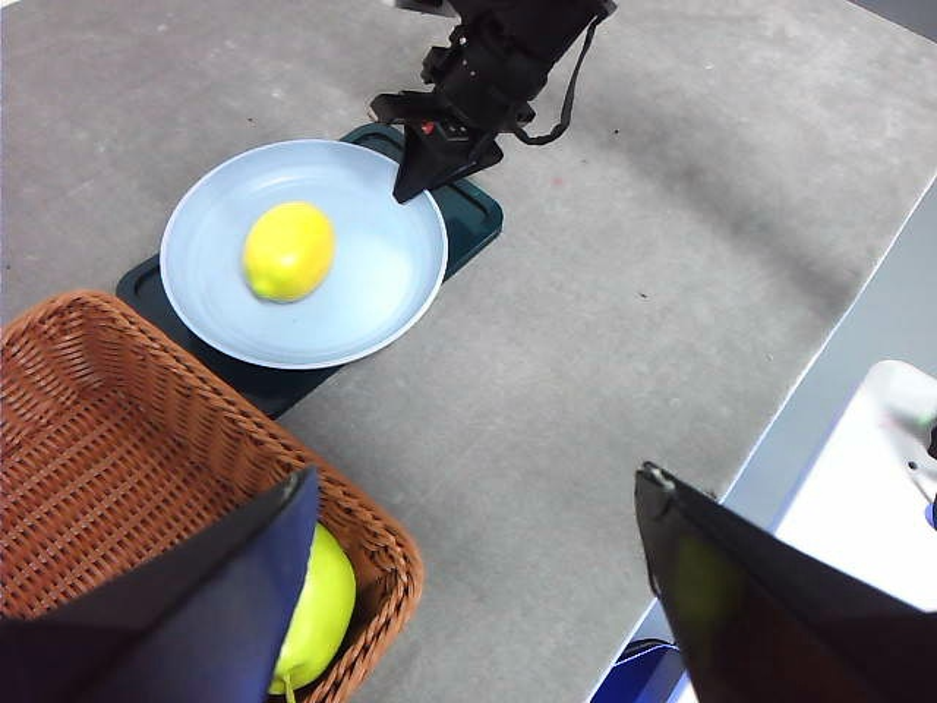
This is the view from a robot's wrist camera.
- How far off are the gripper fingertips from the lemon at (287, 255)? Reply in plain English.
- The straight-line distance between the gripper tips and the lemon at (287, 255) is 36.9cm.
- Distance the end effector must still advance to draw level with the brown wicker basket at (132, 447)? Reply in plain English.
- The approach depth from the fingertips to the brown wicker basket at (132, 447) is about 26.2cm.
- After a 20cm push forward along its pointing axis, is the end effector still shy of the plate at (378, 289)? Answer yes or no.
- Yes.
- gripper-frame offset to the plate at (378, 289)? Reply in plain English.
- Measured from the fingertips in the gripper's frame, the plate at (378, 289) lies 7.7cm left, 5.9cm down and 37.9cm forward.
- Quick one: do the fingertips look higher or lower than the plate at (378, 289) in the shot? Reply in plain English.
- In the shot, the fingertips appear lower than the plate at (378, 289).
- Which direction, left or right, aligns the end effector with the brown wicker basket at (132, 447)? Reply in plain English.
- To grasp the brown wicker basket at (132, 447), the jaws have to slide left.
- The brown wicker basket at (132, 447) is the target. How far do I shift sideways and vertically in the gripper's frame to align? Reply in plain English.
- The sideways and vertical offset from the gripper's axis to the brown wicker basket at (132, 447) is 21.6cm left and 12.9cm down.
